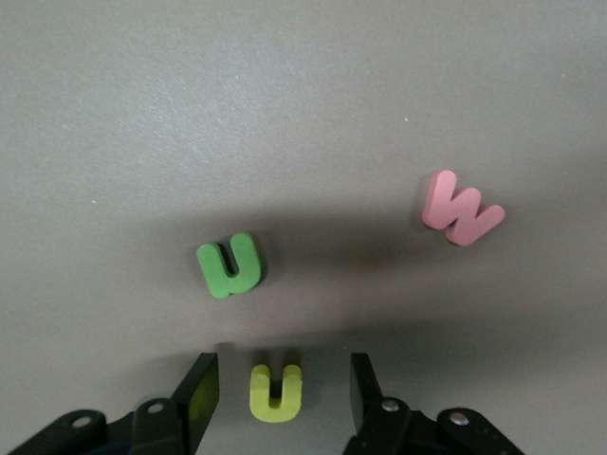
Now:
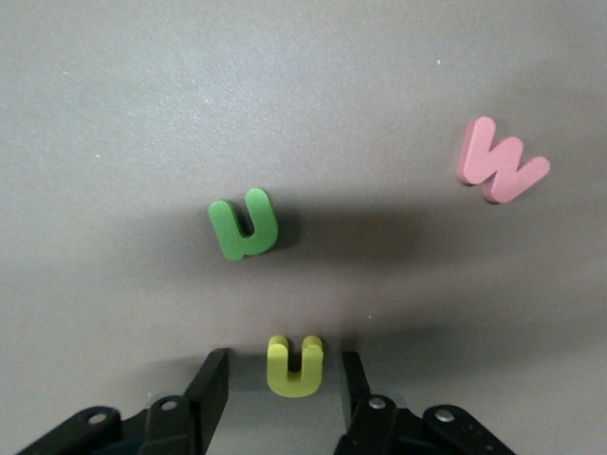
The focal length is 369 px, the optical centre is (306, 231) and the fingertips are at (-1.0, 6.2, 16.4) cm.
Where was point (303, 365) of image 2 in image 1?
[284, 392]
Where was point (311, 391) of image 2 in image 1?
[291, 417]
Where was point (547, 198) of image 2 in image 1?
[502, 242]
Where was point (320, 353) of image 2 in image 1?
[299, 381]
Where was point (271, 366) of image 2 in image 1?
[254, 394]
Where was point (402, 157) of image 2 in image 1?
[374, 202]
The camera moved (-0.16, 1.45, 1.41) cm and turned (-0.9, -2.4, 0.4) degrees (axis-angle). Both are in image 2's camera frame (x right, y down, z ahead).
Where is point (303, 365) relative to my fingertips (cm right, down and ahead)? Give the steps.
Match in image 1: (284, 392)
Lens distortion: small
With the camera's turn undone = (284, 392) rotated by (0.9, 2.4, -0.4) degrees = (301, 385)
Disparity in y = 385 - 365 = 20 px
Pixels from centre = 385 - 231 = 154 px
Depth = (focal length * move down - pixels from centre * move ahead) / disparity = (369 * 1.45 - 154 * 1.41) / 20 = (535.05 - 217.14) / 20 = 317.91 / 20 = 15.9 cm
Right of the camera = (x - centre x) * depth / focal length = (303 - 306) * 15.9 / 369 = -0.1 cm
Down from the camera = (y - centre y) * depth / focal length = (365 - 231) * 15.9 / 369 = 5.8 cm
Offset = (right, down, depth) - fingertips = (-0.1, 5.8, 15.9) - (-1.0, 6.2, 16.4) = (0.9, -0.4, -0.5) cm
Between the fingers? yes
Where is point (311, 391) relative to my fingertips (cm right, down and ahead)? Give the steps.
Match in image 1: (291, 417)
Lens distortion: small
With the camera's turn undone = (291, 417) rotated by (0.9, 2.4, -0.4) degrees = (308, 410)
Disparity in y = 410 - 391 = 19 px
Pixels from centre = 410 - 231 = 179 px
Depth = (focal length * move down - pixels from centre * move ahead) / disparity = (369 * 1.45 - 179 * 1.41) / 19 = (535.05 - 252.39) / 19 = 282.66 / 19 = 14.9 cm
Right of the camera = (x - centre x) * depth / focal length = (311 - 306) * 14.9 / 369 = 0.2 cm
Down from the camera = (y - centre y) * depth / focal length = (391 - 231) * 14.9 / 369 = 6.5 cm
Offset = (right, down, depth) - fingertips = (0.2, 6.5, 14.9) - (-1.0, 6.2, 16.4) = (1.2, 0.3, -1.5) cm
Between the fingers? yes
